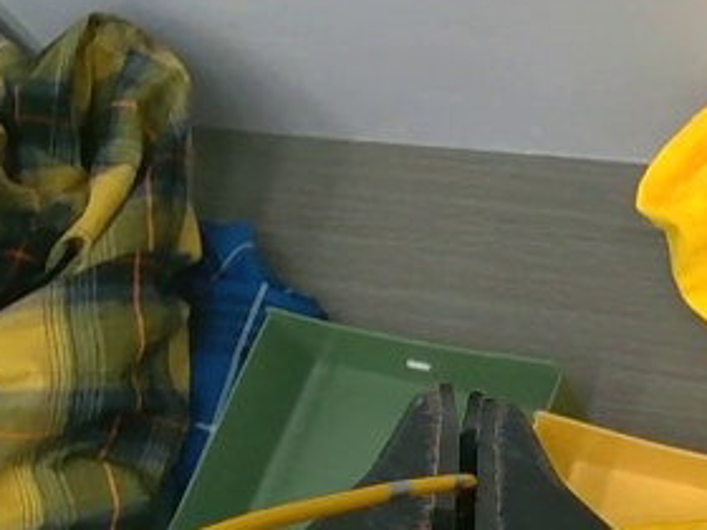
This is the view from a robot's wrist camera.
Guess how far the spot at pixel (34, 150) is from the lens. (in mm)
615 mm.

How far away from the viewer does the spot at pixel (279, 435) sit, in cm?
59.5 cm.

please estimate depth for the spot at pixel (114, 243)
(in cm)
57.7 cm.

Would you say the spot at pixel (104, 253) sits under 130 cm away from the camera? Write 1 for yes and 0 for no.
1

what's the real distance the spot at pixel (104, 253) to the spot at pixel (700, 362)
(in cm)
33.3 cm.

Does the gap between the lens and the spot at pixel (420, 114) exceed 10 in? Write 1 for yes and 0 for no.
1

